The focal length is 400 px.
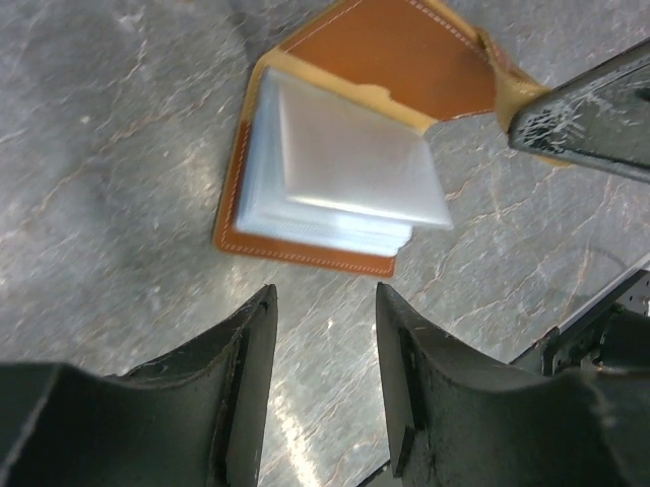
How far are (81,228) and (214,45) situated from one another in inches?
3.50

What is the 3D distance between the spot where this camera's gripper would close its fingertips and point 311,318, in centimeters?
6.8

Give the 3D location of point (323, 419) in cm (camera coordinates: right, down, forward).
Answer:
(-0.5, 10.3, 23.4)

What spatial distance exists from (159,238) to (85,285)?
32 millimetres

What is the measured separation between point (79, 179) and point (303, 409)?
161mm

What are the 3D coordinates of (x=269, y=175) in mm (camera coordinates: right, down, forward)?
(-25, -28, 160)

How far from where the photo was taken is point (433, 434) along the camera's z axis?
65 millimetres

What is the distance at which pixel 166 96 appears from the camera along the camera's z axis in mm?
154

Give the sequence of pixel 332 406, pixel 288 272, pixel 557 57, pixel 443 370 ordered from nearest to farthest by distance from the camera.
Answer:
1. pixel 443 370
2. pixel 288 272
3. pixel 332 406
4. pixel 557 57

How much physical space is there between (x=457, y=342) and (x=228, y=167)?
12.4cm

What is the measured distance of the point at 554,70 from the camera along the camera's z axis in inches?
11.30

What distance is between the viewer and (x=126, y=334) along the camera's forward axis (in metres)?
0.164

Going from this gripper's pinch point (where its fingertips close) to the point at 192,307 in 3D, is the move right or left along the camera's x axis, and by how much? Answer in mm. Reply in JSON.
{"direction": "left", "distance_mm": 60}

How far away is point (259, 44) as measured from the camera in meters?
0.169

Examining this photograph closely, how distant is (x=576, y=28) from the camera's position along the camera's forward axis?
0.956ft

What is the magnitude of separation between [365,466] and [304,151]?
0.699ft

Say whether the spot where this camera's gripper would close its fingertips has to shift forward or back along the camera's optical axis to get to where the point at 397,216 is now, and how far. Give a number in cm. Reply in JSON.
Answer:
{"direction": "forward", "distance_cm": 3.0}

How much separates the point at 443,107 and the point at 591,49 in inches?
8.48

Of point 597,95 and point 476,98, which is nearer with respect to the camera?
point 597,95

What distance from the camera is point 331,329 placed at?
0.732 feet

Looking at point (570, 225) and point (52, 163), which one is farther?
point (570, 225)

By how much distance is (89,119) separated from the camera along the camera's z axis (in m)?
0.142

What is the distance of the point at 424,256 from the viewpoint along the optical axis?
0.251 meters

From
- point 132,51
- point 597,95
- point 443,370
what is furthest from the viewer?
point 132,51

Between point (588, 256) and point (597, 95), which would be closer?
point (597, 95)

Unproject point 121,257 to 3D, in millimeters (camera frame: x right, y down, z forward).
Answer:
(-83, 5, 157)

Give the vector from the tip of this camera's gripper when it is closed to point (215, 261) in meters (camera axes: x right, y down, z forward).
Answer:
(-0.050, -0.012, 0.030)
